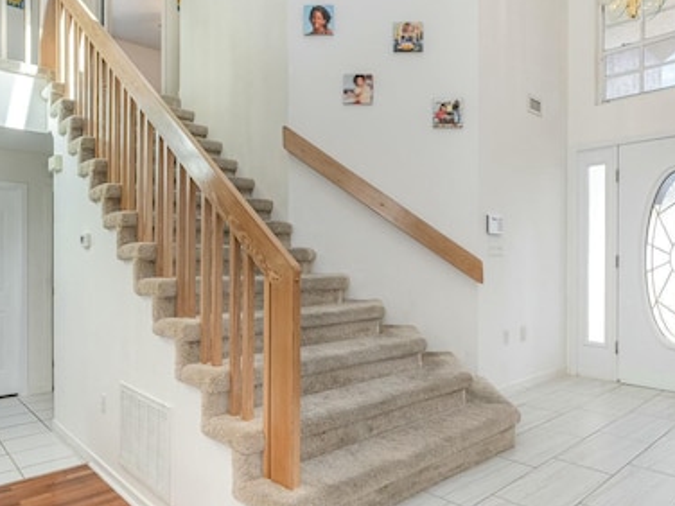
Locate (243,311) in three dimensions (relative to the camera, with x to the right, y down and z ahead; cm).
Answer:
(-40, 25, 226)

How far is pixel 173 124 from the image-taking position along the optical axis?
8.09ft

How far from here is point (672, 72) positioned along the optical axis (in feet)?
13.4

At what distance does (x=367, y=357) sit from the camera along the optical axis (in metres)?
2.87

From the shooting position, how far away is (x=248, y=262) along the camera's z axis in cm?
212

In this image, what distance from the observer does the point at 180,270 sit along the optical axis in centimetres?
255

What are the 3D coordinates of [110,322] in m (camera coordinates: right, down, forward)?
(-1.28, 0.39, 3.03)

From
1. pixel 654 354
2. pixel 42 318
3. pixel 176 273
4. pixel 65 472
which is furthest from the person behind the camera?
pixel 42 318

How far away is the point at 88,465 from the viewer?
11.0ft

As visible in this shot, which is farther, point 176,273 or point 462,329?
point 462,329

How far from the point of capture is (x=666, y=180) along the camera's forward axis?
4064mm

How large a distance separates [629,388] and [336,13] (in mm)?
3628

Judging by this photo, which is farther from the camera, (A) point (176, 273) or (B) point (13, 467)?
(B) point (13, 467)

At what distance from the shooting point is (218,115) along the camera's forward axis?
4632 mm

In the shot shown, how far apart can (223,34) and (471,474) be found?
3887 millimetres

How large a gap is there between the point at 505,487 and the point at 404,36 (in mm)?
2922

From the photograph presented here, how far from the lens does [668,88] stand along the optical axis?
4053 millimetres

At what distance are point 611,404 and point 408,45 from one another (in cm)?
291

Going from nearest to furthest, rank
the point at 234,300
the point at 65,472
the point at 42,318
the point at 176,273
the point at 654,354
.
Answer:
the point at 234,300, the point at 176,273, the point at 65,472, the point at 654,354, the point at 42,318

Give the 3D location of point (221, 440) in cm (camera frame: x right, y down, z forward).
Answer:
(-46, 75, 211)

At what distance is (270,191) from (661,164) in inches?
120

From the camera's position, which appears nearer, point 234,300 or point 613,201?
point 234,300

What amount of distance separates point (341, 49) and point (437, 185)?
3.92 feet
